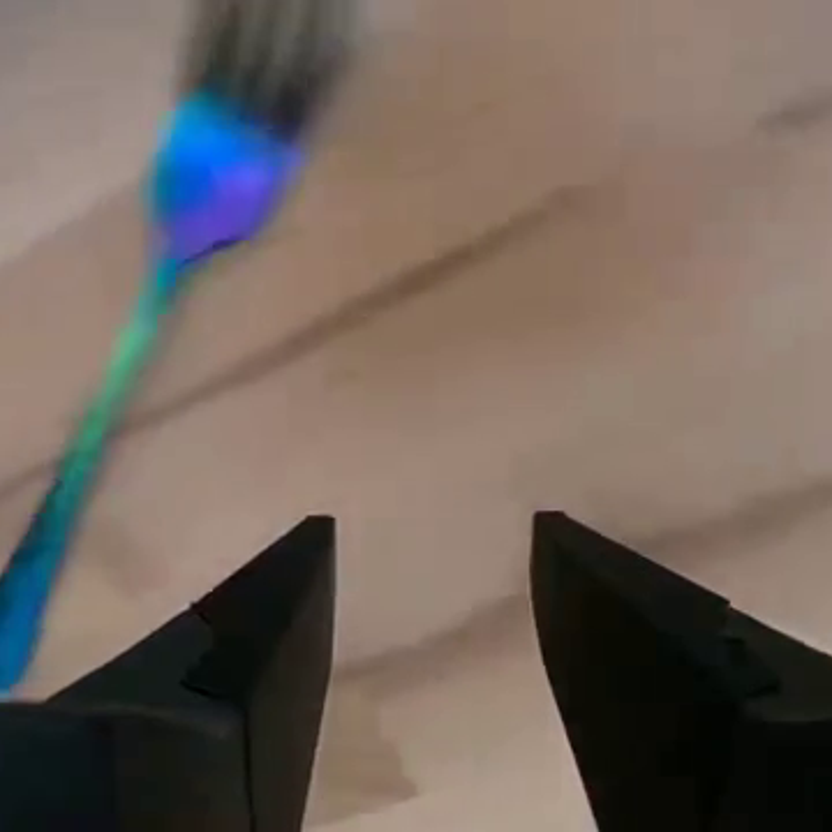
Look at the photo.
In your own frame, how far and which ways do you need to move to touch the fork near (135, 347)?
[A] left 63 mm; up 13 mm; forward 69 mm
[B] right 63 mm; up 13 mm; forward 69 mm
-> [A] left 63 mm; up 13 mm; forward 69 mm
